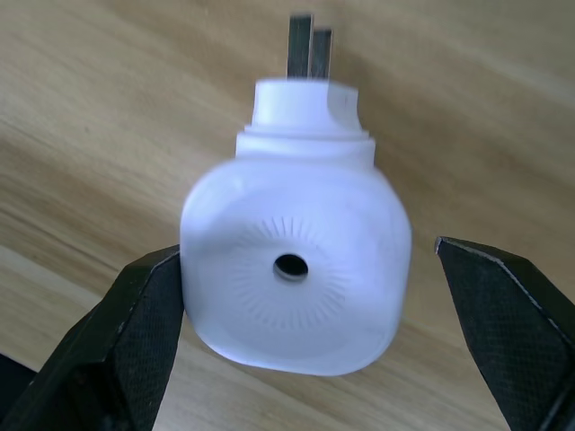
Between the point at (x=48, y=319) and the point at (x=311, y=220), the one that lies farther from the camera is the point at (x=48, y=319).
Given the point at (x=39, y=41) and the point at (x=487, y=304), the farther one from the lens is the point at (x=39, y=41).
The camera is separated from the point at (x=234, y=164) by 83 millimeters.
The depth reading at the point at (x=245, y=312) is 85 millimeters.
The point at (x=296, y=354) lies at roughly 88 millimeters from the camera.
